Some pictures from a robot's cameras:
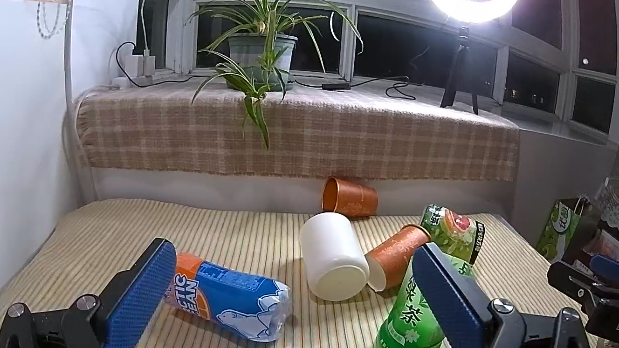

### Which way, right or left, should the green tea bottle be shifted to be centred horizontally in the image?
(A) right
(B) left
(B) left

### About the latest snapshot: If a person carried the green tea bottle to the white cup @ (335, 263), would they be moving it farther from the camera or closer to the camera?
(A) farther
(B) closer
(A) farther

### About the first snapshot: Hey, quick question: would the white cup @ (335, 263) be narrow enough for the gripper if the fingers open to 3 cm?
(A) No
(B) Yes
(A) No

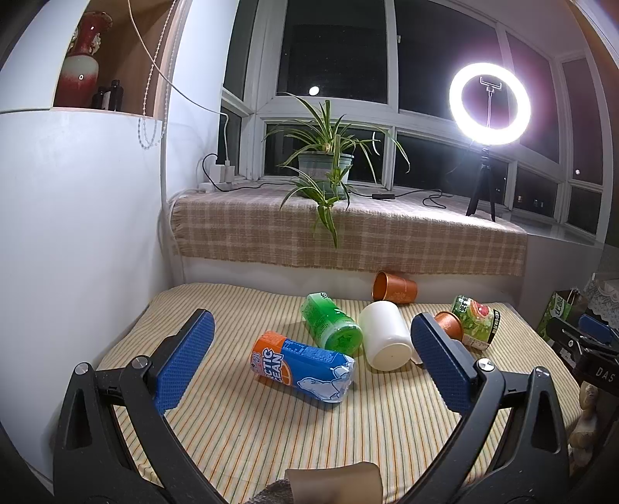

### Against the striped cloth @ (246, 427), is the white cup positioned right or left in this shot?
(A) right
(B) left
(A) right

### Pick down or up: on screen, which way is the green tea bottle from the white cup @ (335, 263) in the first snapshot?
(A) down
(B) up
(A) down

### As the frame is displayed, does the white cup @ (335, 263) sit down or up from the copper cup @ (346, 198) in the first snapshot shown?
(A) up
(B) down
(B) down

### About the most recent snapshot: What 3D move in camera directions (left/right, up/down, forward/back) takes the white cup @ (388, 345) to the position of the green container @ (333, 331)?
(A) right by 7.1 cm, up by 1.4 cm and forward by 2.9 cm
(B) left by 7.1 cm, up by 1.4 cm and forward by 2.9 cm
(B) left by 7.1 cm, up by 1.4 cm and forward by 2.9 cm

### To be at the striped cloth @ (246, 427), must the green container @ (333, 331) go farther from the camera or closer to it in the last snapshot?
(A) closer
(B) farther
(A) closer

